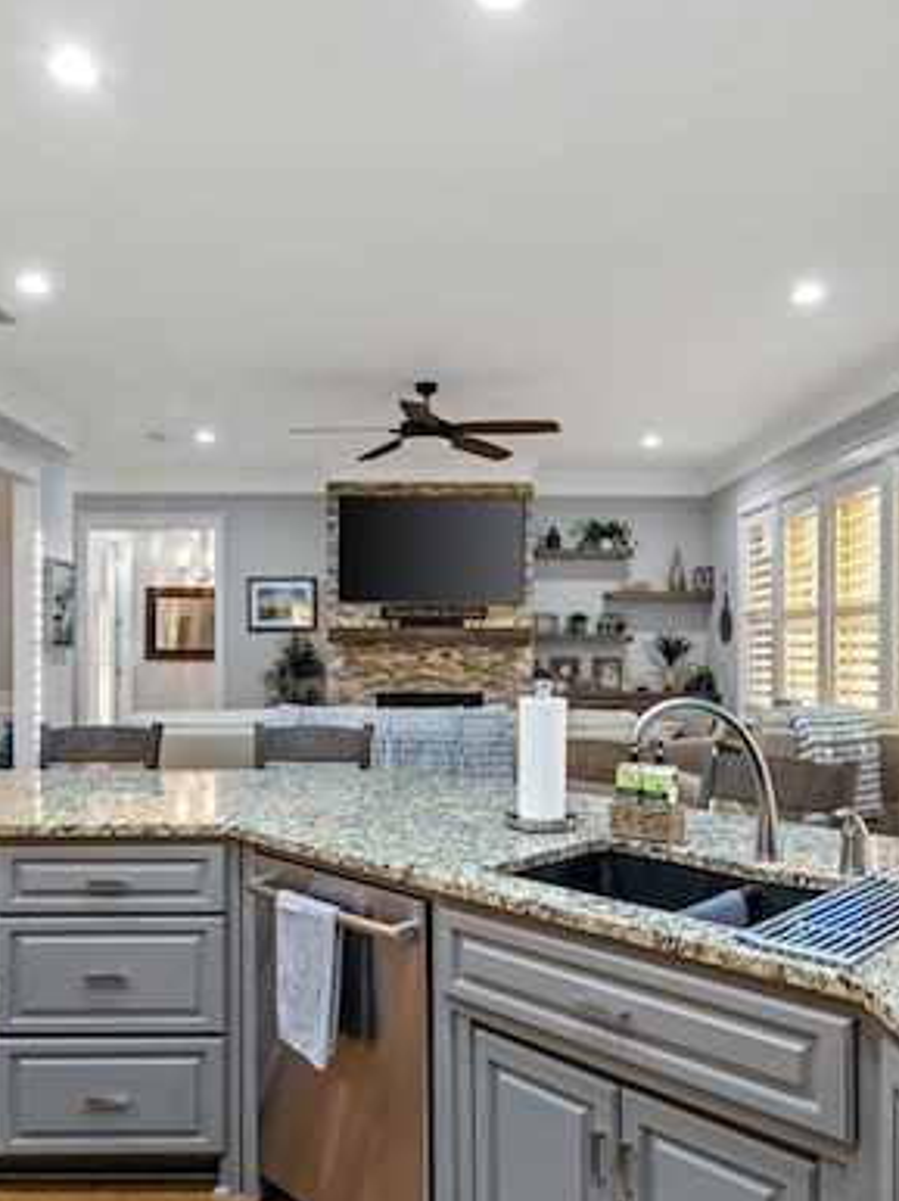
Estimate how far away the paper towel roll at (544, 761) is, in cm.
201.6
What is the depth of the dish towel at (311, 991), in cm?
193.7
